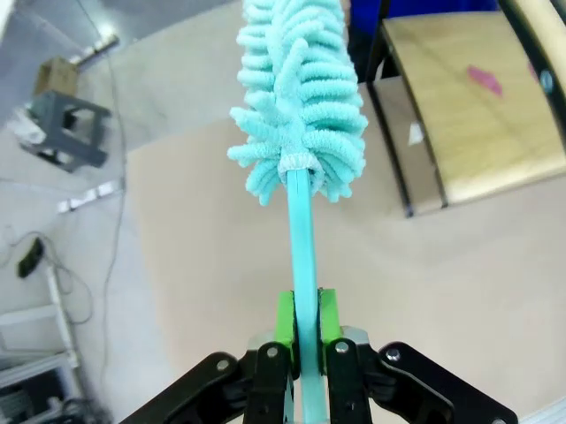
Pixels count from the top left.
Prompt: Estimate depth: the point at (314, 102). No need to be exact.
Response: From the lens, the point at (314, 102) is about 14 cm away.

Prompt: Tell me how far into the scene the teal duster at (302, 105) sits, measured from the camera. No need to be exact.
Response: In this image, the depth of the teal duster at (302, 105) is roughly 13 cm.

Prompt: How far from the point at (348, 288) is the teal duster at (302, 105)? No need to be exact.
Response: As the crow flies, the teal duster at (302, 105) to the point at (348, 288) is 33 cm.

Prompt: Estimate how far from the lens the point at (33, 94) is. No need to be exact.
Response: In camera coordinates, the point at (33, 94) has a depth of 137 cm.

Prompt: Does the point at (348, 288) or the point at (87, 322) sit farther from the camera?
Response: In terms of distance to the camera, between the point at (348, 288) and the point at (87, 322) the larger belongs to the point at (87, 322).

